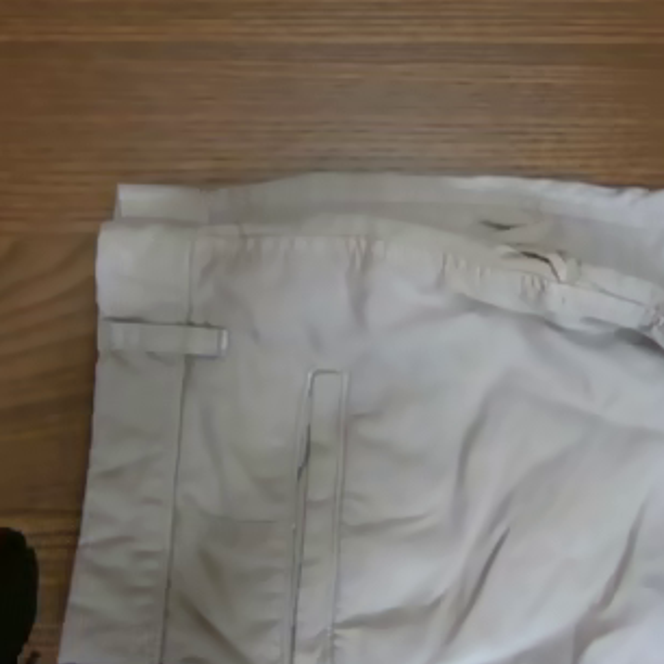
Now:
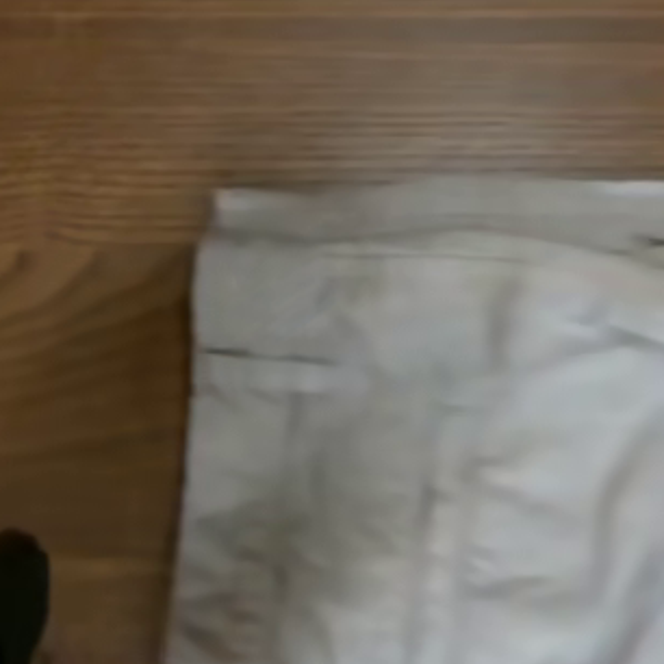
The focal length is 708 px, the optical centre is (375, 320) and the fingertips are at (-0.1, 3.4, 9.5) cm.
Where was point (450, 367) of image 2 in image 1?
[321, 332]
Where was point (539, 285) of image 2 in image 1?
[393, 257]
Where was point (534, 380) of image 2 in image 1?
[394, 343]
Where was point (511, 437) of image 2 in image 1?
[378, 394]
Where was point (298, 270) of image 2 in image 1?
[186, 248]
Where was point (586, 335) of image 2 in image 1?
[439, 303]
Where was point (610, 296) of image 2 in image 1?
[455, 267]
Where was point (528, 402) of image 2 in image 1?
[390, 362]
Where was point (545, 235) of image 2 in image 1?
[401, 218]
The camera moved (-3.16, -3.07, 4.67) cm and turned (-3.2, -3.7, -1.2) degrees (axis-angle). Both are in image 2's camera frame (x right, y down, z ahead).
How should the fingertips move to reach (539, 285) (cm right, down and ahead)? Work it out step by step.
In image 1: (393, 257)
Lens distortion: small
Without the rotation = (393, 257) rotated by (3.2, 3.7, 1.2) degrees = (441, 217)
Parallax in x = 441 - 539 = -98 px
Pixels from centre = 441 - 375 = 66 px
Depth = (focal length · move right - pixels from centre · move ahead) / parallax = (708 · (-3.16) - 66 · 4.67) / (-98) = (-2237.28 - 308.22) / (-98) = -2545.5 / (-98) = 26.0 cm
Right of the camera = (x - centre x) · depth / focal length = (539 - 375) · 26.0 / 708 = 6.0 cm
Down from the camera = (y - centre y) · depth / focal length = (285 - 320) · 26.0 / 708 = -1.3 cm
From the fingertips = (right, down, depth) - fingertips = (6.0, -1.3, 26.0) - (-0.1, 3.4, 9.5) = (6.1, -4.7, 16.5) cm
Between the fingers? no
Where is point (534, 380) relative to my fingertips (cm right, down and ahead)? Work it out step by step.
In image 1: (394, 343)
Lens distortion: small
Without the rotation = (394, 343) rotated by (3.2, 3.7, 1.2) degrees = (440, 304)
Parallax in x = 440 - 534 = -94 px
Pixels from centre = 440 - 375 = 65 px
Depth = (focal length · move right - pixels from centre · move ahead) / parallax = (708 · (-3.16) - 65 · 4.67) / (-94) = (-2237.28 - 303.55) / (-94) = -2540.83 / (-94) = 27.0 cm
Right of the camera = (x - centre x) · depth / focal length = (534 - 375) · 27.0 / 708 = 6.1 cm
Down from the camera = (y - centre y) · depth / focal length = (380 - 320) · 27.0 / 708 = 2.3 cm
From the fingertips = (right, down, depth) - fingertips = (6.1, 2.3, 27.0) - (-0.1, 3.4, 9.5) = (6.2, -1.1, 17.5) cm
Between the fingers? no
